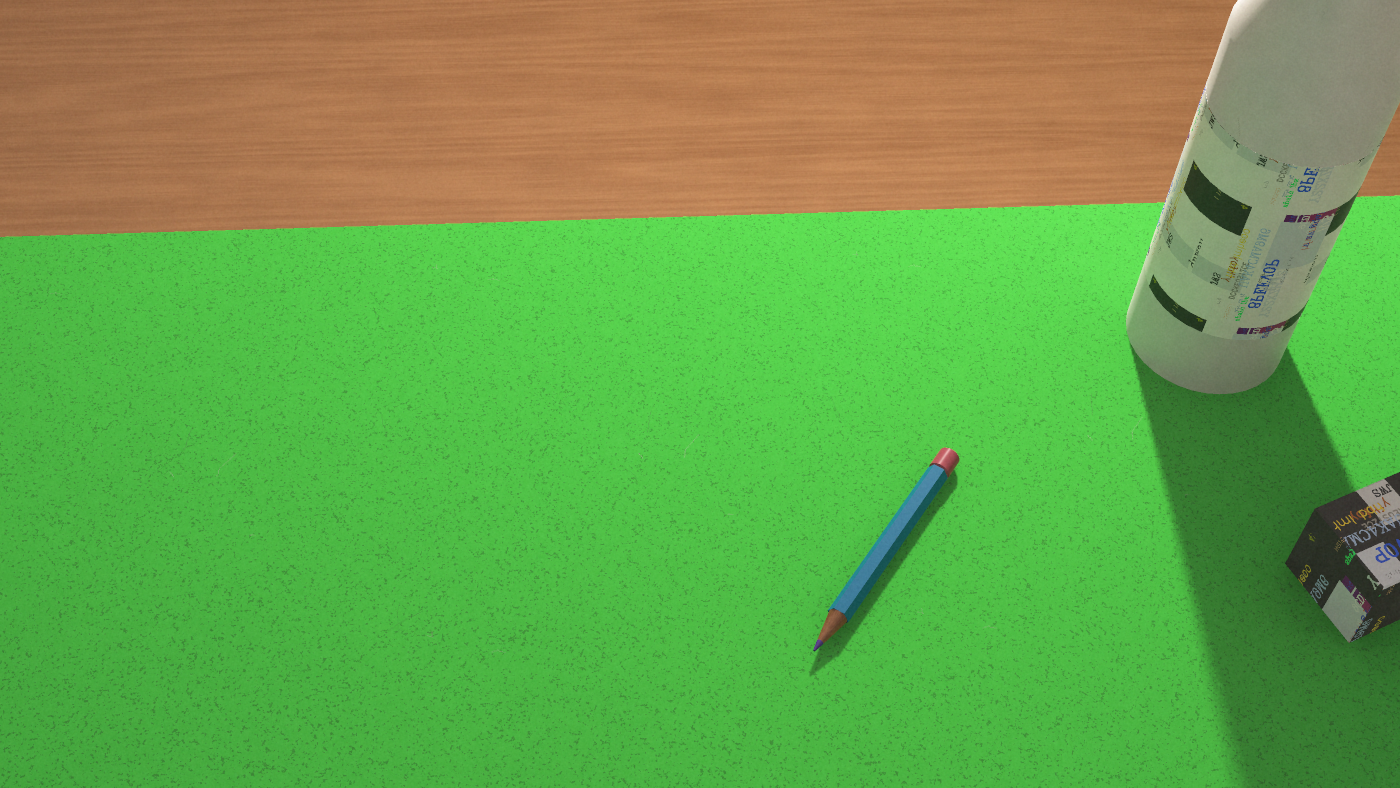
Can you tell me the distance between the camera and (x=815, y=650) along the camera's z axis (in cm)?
75.5

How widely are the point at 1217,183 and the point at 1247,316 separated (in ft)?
0.246

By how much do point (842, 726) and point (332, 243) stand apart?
13.97 inches

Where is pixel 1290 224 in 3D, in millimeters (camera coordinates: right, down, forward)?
(251, -72, 766)

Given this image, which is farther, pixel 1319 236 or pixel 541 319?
pixel 541 319

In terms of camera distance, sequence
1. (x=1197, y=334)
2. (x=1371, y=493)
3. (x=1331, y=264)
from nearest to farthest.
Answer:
(x=1371, y=493)
(x=1197, y=334)
(x=1331, y=264)

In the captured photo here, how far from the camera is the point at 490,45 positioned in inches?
75.83

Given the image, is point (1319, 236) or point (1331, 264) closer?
point (1319, 236)

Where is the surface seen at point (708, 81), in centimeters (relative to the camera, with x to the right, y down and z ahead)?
(0.9, -33.0, 190.5)

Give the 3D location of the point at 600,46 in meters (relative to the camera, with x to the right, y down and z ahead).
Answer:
(-0.107, -0.372, 1.933)

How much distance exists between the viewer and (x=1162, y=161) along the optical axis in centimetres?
185.9

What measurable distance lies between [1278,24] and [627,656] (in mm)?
366

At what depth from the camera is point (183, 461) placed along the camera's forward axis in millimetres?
808

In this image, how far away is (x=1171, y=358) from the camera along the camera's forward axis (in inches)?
33.48

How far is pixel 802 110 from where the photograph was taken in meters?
1.884

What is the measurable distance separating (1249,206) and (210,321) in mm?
478

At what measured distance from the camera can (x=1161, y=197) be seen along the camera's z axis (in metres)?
1.826

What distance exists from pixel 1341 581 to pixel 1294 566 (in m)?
0.030

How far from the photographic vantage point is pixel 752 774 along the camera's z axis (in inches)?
28.52

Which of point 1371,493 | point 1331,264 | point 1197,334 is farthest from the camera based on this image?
point 1331,264

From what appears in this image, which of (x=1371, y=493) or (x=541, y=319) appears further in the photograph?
(x=541, y=319)

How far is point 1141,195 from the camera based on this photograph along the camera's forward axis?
182.6 cm

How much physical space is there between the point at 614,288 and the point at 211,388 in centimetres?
19.7
